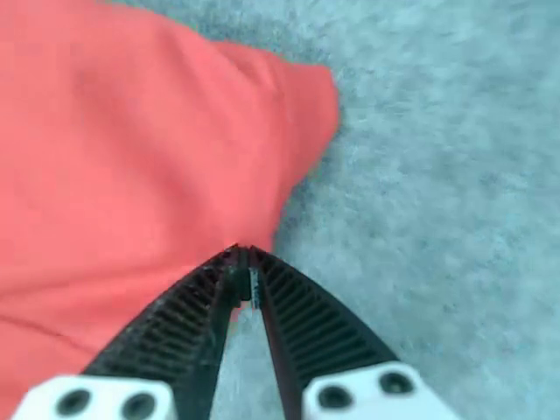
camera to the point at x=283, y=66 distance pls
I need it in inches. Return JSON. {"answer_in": 5}
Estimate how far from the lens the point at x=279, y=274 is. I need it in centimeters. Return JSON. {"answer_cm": 12}
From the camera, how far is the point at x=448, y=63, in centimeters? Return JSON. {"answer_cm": 14}
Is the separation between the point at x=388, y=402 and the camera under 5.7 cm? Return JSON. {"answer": false}
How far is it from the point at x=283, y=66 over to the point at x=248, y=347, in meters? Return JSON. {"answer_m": 0.11}
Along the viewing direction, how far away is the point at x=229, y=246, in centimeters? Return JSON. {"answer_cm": 14}
